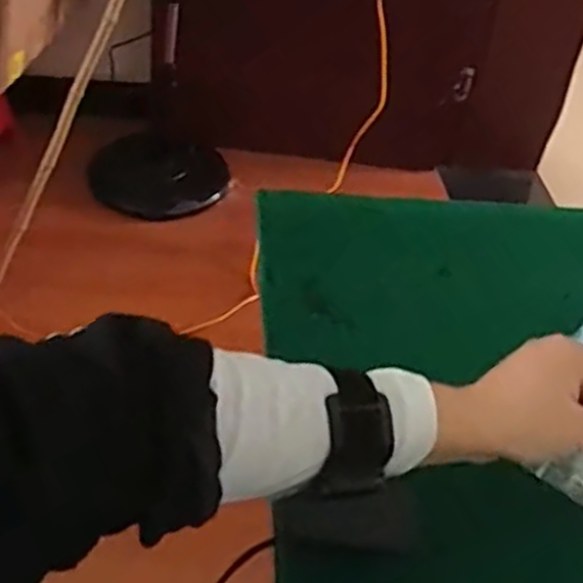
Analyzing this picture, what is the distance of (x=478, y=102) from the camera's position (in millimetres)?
1965

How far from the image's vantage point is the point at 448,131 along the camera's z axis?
200.9cm

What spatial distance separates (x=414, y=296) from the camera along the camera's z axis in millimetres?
657

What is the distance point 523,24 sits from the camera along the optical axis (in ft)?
5.997

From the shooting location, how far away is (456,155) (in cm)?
206.0

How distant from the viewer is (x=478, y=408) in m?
0.462

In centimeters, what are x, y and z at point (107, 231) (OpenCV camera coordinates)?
(-43.5, -14.4, 180.6)

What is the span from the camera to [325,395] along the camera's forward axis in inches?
17.06

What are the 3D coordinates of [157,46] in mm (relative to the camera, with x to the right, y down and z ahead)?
(-308, -563, 1715)

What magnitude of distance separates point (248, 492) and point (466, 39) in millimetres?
1648

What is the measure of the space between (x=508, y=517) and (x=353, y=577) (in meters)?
0.103

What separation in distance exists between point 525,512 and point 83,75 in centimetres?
118.7

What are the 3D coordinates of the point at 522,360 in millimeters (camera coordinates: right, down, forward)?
(136, 39, 481)

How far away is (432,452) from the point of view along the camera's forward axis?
0.452 m

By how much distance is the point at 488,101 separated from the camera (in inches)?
77.49
